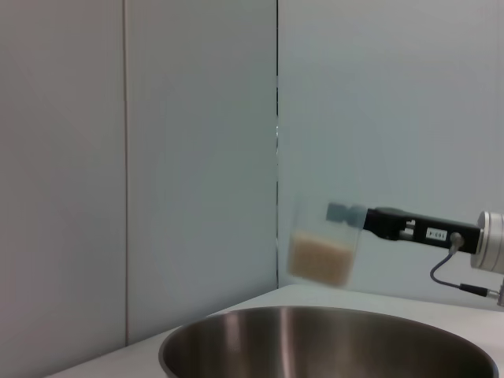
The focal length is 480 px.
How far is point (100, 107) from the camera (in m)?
0.55
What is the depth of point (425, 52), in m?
0.77
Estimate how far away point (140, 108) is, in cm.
60.9
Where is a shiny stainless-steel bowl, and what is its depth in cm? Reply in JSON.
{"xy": [264, 342], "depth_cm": 41.0}
